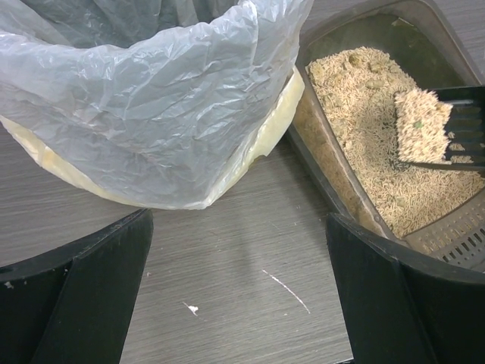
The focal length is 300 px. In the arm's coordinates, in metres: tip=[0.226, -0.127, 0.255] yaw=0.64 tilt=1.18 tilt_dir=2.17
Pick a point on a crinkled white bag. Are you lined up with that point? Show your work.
Crinkled white bag: pixel (148, 111)
Where the gripper would land if lowered straight down: (220, 252)
Gap right in the picture ≈ -0.046 m
Gap up in the picture ≈ 0.048 m
Picture right, in the arm's axes = (cos(yaw), sin(yaw)) = (cos(0.64), sin(0.64)) = (0.802, 0.597)
Picture up, in the arm's axes = (-sin(yaw), cos(yaw)) = (-0.597, 0.802)
Move = gap right * picture right + gap up * picture up = -0.046 * (0.802, 0.597) + 0.048 * (-0.597, 0.802) = (-0.066, 0.011) m
Target = tip + move = (0.226, -0.127) + (-0.066, 0.011) = (0.160, -0.116) m
Distance to move = sqrt((-0.066)^2 + 0.011^2) = 0.067 m
Lined up (within 0.02 m)? 0.067 >= 0.02, so no
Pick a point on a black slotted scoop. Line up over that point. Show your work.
Black slotted scoop: pixel (465, 125)
Where the gripper would land if lowered straight down: (220, 252)
Gap right in the picture ≈ 0.274 m
Gap up in the picture ≈ 0.139 m
Picture right, in the arm's axes = (cos(yaw), sin(yaw)) = (cos(0.64), sin(0.64)) = (0.802, 0.597)
Picture up, in the arm's axes = (-sin(yaw), cos(yaw)) = (-0.597, 0.802)
Move = gap right * picture right + gap up * picture up = 0.274 * (0.802, 0.597) + 0.139 * (-0.597, 0.802) = (0.137, 0.275) m
Target = tip + move = (0.226, -0.127) + (0.137, 0.275) = (0.363, 0.148) m
Distance to move = sqrt(0.137^2 + 0.275^2) = 0.307 m
Lined up to begin with (within 0.02 m)? 0.307 >= 0.02, so no
